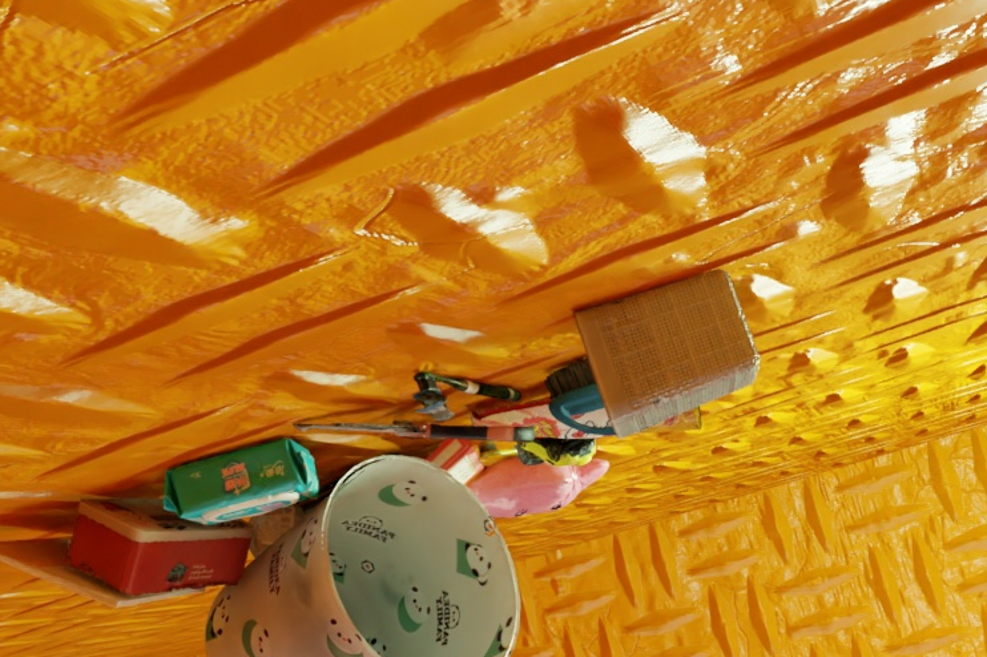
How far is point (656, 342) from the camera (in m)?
0.855
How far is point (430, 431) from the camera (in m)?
1.044
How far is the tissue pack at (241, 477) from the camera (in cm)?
107.4
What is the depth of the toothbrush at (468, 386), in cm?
101.6
